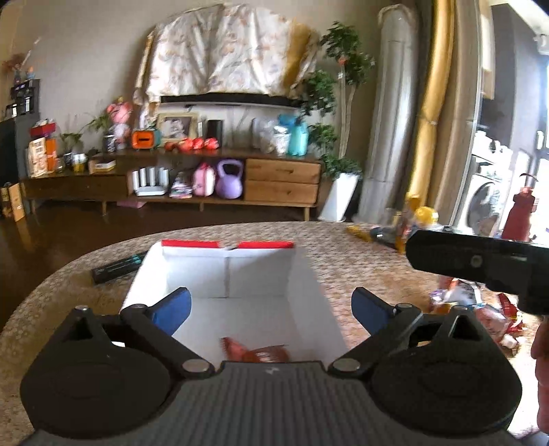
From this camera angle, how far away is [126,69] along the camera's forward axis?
1432 mm

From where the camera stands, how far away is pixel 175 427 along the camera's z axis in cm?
3.8

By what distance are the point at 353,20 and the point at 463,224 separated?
1.723 m

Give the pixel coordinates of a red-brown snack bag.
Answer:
(255,351)

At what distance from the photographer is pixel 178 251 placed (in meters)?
0.354

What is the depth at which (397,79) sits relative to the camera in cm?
135.0

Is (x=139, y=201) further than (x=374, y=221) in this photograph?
No

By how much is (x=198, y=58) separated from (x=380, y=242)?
1.646 meters

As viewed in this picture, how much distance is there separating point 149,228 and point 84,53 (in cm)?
161.0

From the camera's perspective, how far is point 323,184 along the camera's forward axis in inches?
68.24

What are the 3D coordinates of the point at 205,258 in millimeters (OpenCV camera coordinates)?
(-97, 43, 365)

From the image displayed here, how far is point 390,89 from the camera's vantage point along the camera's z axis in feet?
4.614

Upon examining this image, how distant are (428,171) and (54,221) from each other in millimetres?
2757

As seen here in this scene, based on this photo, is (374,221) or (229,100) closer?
(229,100)

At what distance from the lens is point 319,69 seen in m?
1.537

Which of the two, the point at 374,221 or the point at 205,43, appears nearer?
the point at 205,43

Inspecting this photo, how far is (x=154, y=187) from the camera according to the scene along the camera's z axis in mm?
1703

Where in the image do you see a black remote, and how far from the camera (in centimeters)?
(116, 266), 41.3 centimeters

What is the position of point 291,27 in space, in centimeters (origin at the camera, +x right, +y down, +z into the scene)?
(13.7, -140.6, 138.8)
